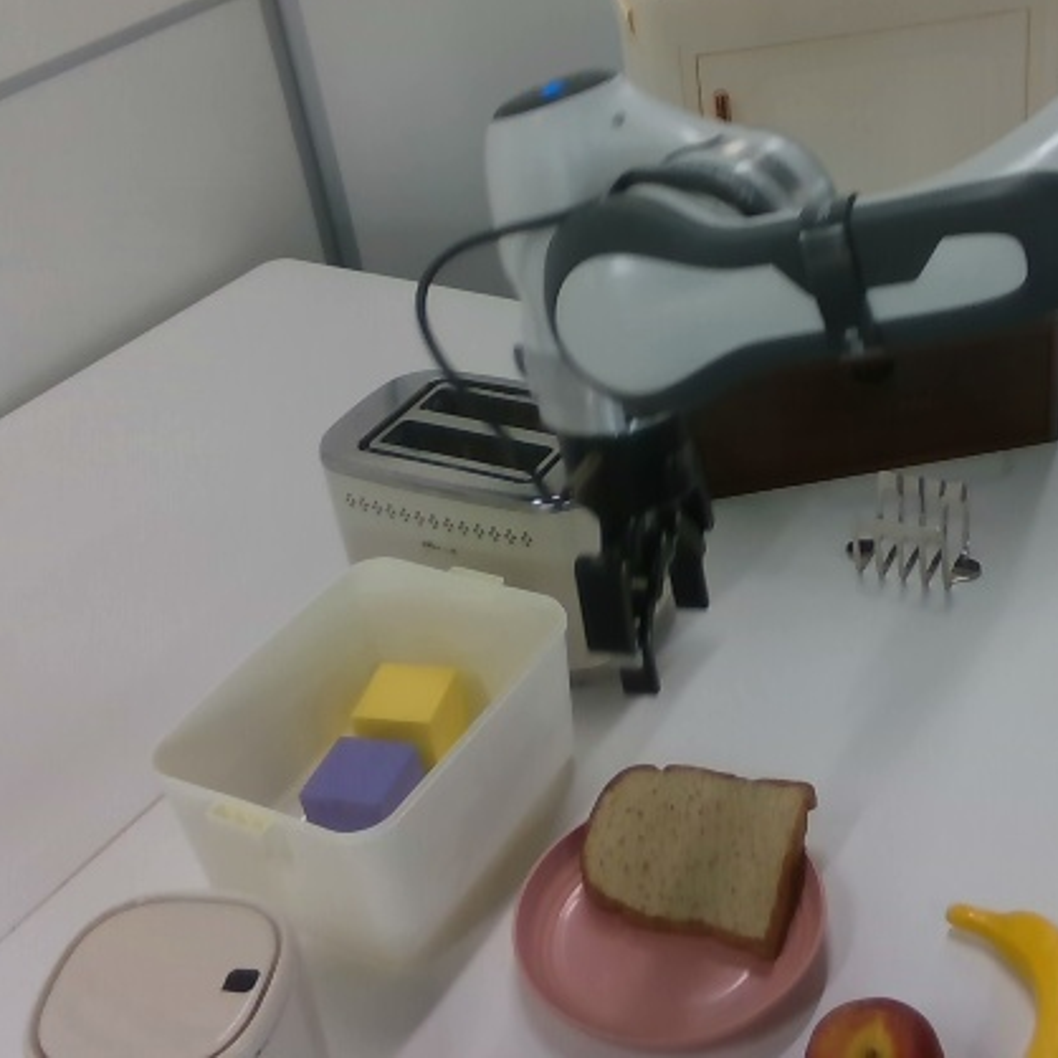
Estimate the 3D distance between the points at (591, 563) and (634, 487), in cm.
4.7
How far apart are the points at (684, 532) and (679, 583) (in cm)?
6.3
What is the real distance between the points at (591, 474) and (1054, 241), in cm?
32.4
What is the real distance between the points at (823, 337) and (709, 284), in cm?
5.3
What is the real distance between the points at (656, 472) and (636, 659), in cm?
11.0
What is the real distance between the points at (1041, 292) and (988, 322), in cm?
2.6
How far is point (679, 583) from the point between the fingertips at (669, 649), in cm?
4.8
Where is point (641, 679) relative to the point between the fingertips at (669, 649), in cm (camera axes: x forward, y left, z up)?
-5.5, 1.4, -1.0
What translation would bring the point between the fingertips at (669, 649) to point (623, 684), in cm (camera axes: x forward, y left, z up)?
-5.1, 2.5, -1.4
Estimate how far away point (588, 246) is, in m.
0.67
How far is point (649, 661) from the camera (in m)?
0.88
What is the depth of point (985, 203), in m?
0.60
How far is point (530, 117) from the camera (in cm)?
74.5
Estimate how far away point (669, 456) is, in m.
0.84
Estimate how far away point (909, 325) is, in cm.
63.6
